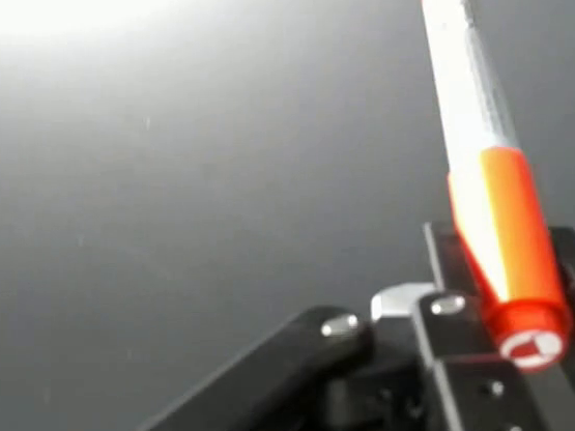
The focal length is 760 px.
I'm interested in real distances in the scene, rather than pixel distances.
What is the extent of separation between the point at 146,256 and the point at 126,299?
0.096ft

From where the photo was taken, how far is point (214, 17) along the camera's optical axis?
0.412m

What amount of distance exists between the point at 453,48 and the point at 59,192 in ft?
1.030

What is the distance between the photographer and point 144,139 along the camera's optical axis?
0.436 m

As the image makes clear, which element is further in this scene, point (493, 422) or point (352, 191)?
point (352, 191)

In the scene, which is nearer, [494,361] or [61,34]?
[494,361]

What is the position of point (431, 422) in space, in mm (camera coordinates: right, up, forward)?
(20, -28, 104)

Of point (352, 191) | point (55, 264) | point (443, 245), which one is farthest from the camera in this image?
point (55, 264)

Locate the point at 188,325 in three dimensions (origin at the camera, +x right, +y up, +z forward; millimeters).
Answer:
(-55, -61, 435)

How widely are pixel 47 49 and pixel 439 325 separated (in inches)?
15.42

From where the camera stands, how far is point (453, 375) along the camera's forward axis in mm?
99

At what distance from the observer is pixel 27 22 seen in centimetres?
46.2

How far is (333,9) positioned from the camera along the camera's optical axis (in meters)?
0.385

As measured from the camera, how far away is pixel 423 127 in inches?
14.61

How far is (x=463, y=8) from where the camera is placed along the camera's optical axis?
22.3 centimetres

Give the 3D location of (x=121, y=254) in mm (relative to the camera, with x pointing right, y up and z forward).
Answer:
(-94, -22, 449)

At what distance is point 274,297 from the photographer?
0.412 meters

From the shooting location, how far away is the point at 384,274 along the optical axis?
386mm

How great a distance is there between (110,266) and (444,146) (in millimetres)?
208

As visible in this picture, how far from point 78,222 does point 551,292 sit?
362mm

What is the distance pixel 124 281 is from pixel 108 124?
9.0 centimetres

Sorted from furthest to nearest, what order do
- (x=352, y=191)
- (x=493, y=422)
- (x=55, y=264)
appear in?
1. (x=55, y=264)
2. (x=352, y=191)
3. (x=493, y=422)

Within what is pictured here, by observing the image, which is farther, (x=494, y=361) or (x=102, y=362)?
(x=102, y=362)
